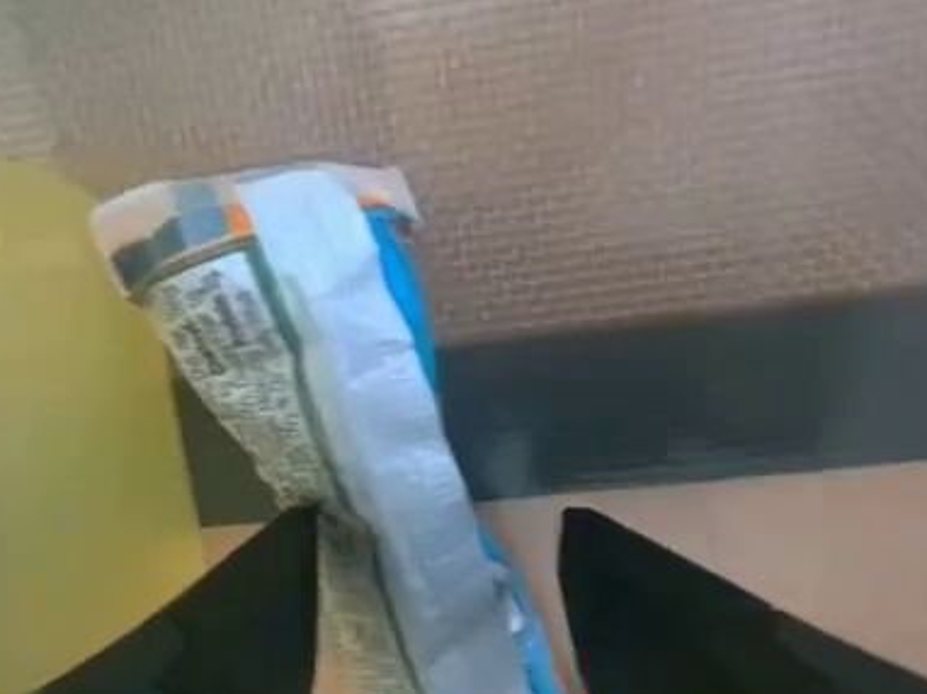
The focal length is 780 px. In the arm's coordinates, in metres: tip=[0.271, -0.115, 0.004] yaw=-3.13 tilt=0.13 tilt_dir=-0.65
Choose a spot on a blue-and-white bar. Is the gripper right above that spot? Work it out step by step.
Blue-and-white bar: at (357, 452)
Going straight down, the gripper lands at: (432, 551)
Error right in the image: about -0.009 m
Error up in the image: about 0.018 m
Image right, in the arm's axes = (cos(yaw), sin(yaw)) = (cos(-3.13), sin(-3.13)) = (-1.000, -0.012)
Image up, in the arm's axes = (-sin(yaw), cos(yaw)) = (0.012, -1.000)
Move = error right * image right + error up * image up = -0.009 * (-1.000, -0.012) + 0.018 * (0.012, -1.000) = (0.009, -0.018) m
Goal = tip + move = (0.271, -0.115) + (0.009, -0.018) = (0.280, -0.133) m
Length of the move = sqrt(0.009^2 + (-0.018)^2) = 0.02012 m
Lined up (within 0.02 m)? 0.02012 >= 0.02, so no
